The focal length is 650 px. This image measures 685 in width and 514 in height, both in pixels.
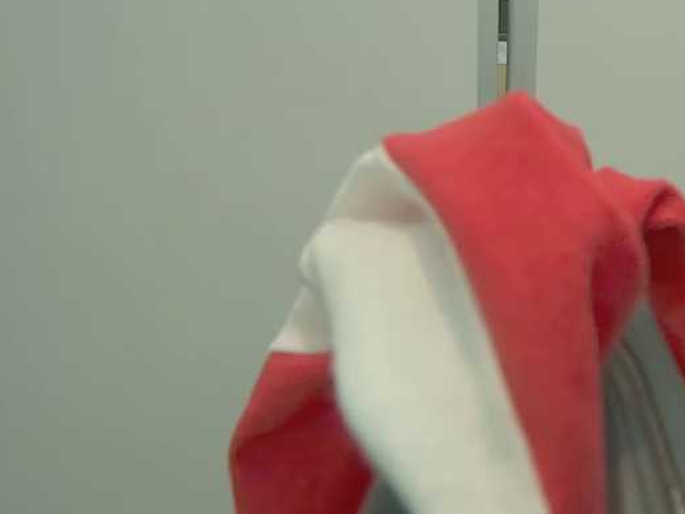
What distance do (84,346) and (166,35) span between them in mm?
315

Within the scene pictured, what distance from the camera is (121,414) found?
30.18 inches

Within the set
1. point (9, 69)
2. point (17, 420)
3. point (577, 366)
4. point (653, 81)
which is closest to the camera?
point (577, 366)

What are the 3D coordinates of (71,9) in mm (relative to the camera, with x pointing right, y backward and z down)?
(-242, -642, -225)

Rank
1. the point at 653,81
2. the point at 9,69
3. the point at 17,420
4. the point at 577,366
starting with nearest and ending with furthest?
the point at 577,366, the point at 9,69, the point at 17,420, the point at 653,81

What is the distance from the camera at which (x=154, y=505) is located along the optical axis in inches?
31.75

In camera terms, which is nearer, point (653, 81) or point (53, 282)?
point (53, 282)

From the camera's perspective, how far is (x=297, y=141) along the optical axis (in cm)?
73.5

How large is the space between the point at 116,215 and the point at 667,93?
724mm

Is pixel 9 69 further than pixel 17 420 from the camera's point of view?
No

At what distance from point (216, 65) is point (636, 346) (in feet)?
2.206

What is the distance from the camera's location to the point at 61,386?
0.741 meters

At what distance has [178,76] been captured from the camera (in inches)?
26.94

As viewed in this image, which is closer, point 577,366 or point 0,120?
point 577,366

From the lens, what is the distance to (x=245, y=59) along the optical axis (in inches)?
27.35

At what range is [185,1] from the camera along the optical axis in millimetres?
664

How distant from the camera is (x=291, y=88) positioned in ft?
2.350

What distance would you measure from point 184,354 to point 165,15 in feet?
1.142

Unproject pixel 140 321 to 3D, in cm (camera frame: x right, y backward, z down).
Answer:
(-19.5, -74.5, 6.1)

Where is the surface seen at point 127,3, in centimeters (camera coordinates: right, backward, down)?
(-19.9, -65.1, -23.8)

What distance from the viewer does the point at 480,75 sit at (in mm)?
776

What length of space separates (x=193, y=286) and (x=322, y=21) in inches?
12.18

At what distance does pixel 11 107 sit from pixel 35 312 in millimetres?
193
